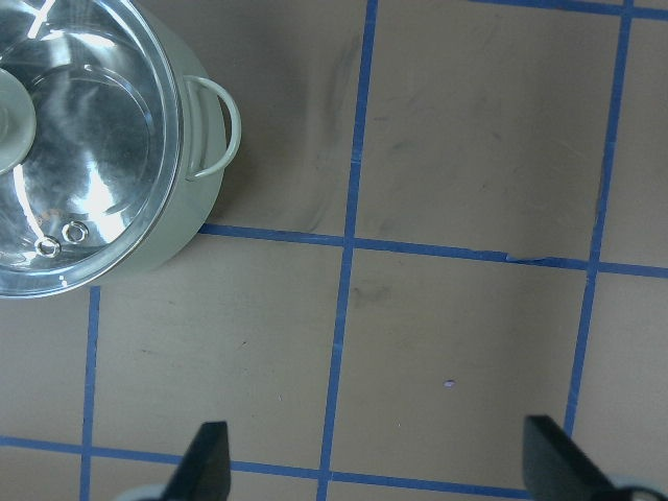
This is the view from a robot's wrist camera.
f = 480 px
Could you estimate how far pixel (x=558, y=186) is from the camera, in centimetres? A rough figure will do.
46 centimetres
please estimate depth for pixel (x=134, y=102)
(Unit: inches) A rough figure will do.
16 inches
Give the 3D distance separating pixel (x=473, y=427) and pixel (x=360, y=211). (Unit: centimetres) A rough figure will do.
24 centimetres
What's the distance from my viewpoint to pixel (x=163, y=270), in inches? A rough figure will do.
19 inches
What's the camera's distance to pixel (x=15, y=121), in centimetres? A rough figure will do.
29 centimetres
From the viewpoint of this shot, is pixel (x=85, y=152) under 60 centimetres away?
yes
